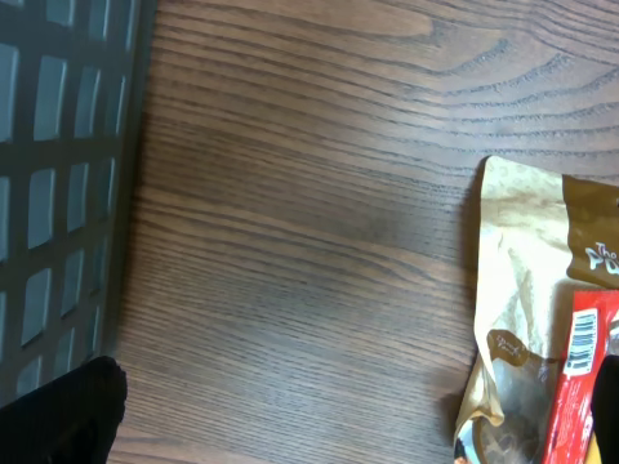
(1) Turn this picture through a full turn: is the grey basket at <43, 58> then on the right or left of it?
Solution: left
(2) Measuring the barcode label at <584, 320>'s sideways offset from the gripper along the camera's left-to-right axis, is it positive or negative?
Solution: positive
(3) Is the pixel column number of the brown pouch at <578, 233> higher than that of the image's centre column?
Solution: yes
